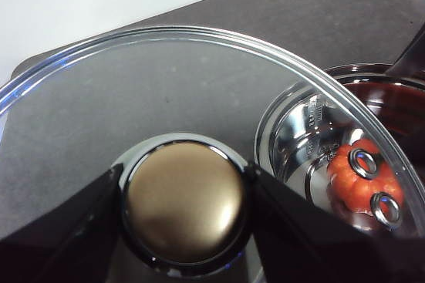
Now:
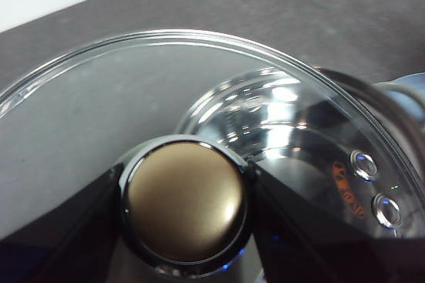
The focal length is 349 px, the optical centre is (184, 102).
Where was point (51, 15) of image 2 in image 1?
[146, 19]
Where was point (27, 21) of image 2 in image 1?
[126, 24]
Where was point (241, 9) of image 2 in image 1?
[325, 20]
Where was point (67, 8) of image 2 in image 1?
[161, 14]
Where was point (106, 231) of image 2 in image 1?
on the gripper
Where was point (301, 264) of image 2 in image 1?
on the gripper
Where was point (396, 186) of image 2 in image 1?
out of view
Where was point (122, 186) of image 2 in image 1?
on the gripper
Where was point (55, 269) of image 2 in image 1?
on the gripper
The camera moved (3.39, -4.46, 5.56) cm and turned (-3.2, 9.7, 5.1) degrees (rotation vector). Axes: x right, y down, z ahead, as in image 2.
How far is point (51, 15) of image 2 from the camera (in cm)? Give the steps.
Match in image 1: (146, 19)
Lens distortion: small
Without the rotation = (146, 19) rotated by (3.2, -9.7, -5.1) degrees = (75, 1)
Disparity in x = 75 − 51 = 24 px
Pixels from centre = 75 − 184 = -109 px
Depth = (focal length × move right − pixels from centre × move ahead) ÷ disparity = (349 × 3.39 − (-109) × 5.56) ÷ 24 = (1183.11 − (-606.04)) ÷ 24 = 1789.15 ÷ 24 = 74.5 cm
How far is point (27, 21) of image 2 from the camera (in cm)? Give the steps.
Match in image 1: (126, 24)
Lens distortion: small
Without the rotation = (126, 24) rotated by (3.2, -9.7, -5.1) degrees = (53, 8)
Disparity in x = 53 − 27 = 26 px
Pixels from centre = 53 − 184 = -131 px
Depth = (focal length × move right − pixels from centre × move ahead) ÷ disparity = (349 × 3.39 − (-131) × 5.56) ÷ 26 = (1183.11 − (-728.36)) ÷ 26 = 1911.47 ÷ 26 = 73.5 cm
